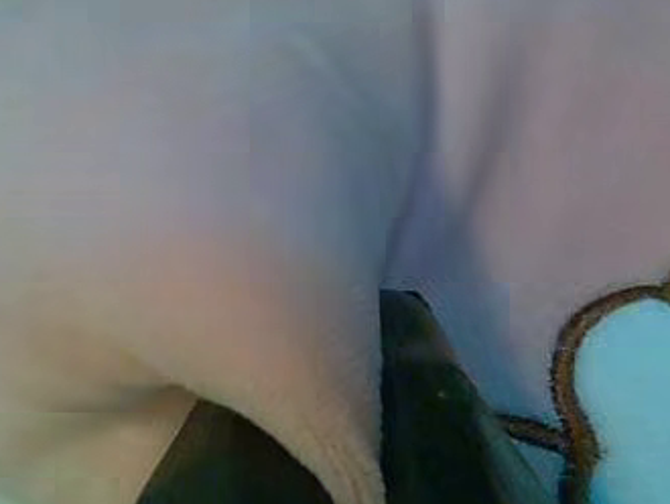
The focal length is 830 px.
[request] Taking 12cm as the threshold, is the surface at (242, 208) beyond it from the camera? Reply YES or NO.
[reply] NO
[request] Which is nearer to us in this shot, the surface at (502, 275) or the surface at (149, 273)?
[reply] the surface at (149, 273)
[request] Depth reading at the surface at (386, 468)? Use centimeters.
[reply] 6.3cm
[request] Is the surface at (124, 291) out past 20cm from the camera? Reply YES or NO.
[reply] NO
